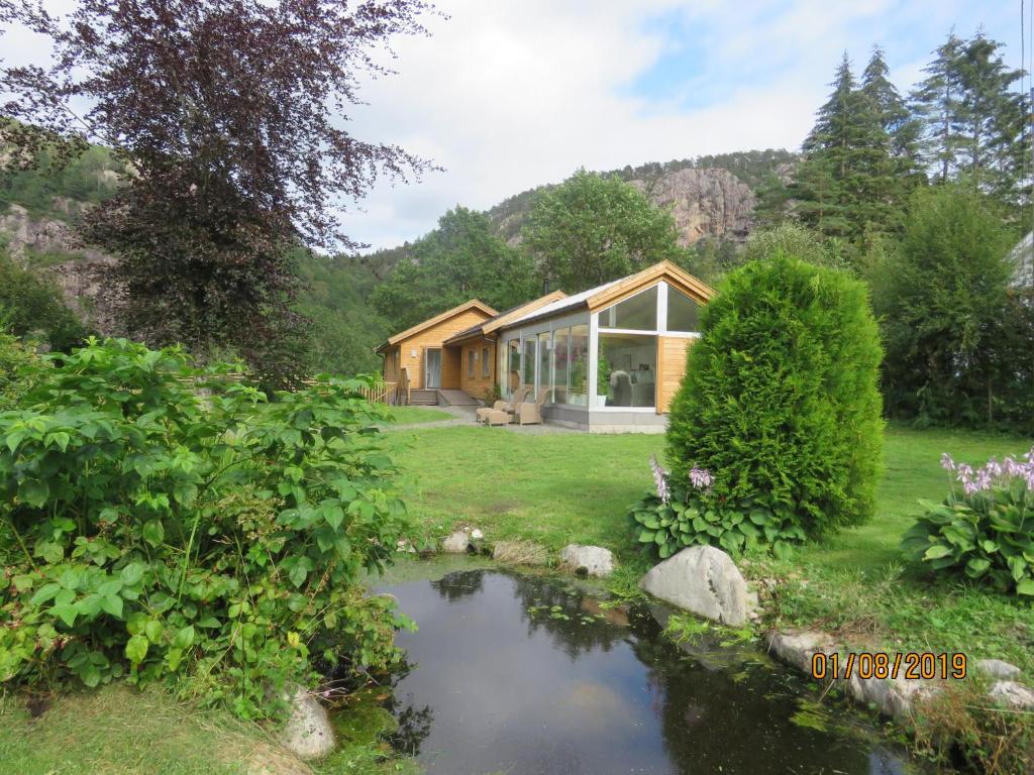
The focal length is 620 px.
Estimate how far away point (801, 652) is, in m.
3.66
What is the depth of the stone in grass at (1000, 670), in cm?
293.6
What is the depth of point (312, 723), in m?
2.69
